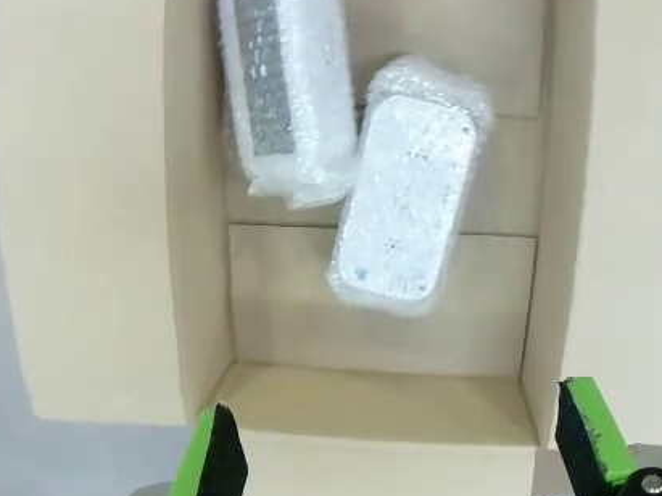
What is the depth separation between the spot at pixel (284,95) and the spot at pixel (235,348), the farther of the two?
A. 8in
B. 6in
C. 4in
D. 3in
B
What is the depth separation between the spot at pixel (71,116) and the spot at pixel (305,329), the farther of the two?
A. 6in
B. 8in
A
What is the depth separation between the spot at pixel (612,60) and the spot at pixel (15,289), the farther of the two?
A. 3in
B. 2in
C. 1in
A
